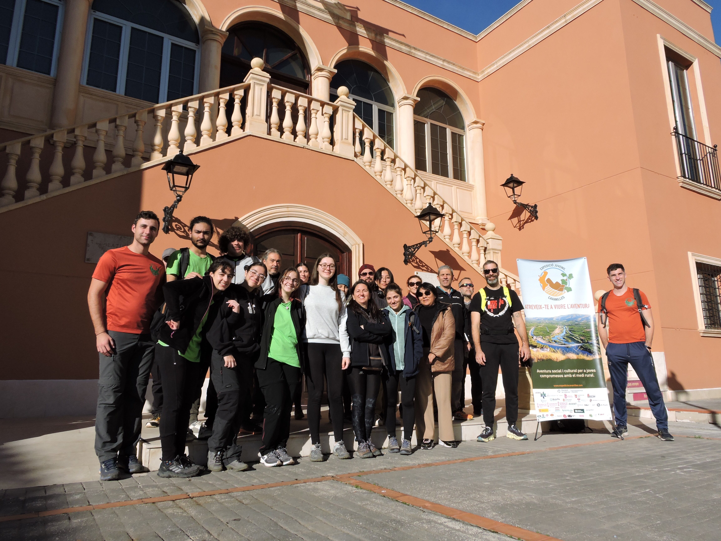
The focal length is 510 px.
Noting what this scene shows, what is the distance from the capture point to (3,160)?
6.92m

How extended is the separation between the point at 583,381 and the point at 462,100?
391 inches

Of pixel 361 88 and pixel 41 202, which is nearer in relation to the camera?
pixel 41 202

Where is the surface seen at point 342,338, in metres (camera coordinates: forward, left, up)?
(4.54, 0.16, -0.61)

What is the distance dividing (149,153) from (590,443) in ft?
22.8

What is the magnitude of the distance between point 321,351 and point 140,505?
6.12ft

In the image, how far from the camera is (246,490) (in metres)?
3.25

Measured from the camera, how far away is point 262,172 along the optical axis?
7.69 meters

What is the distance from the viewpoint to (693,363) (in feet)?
32.4

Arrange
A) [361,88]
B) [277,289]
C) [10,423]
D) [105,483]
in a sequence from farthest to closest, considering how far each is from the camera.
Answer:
[361,88] → [10,423] → [277,289] → [105,483]

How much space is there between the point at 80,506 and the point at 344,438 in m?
2.28

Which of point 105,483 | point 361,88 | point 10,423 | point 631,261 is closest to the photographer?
point 105,483

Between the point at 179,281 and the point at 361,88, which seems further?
the point at 361,88

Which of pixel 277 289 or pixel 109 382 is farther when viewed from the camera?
pixel 277 289

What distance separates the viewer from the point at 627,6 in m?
10.9

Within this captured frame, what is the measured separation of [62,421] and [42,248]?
6.82 feet

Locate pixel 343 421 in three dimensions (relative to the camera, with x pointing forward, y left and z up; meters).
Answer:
(5.07, 0.17, -1.50)

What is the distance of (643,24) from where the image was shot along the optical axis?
11.2 m

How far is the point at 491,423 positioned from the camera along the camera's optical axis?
17.5 ft

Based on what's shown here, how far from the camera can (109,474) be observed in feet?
11.3

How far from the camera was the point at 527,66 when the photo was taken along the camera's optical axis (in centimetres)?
1275

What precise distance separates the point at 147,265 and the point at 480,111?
12.0 m

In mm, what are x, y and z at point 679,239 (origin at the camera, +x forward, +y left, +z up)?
(10414, -6507, 636)
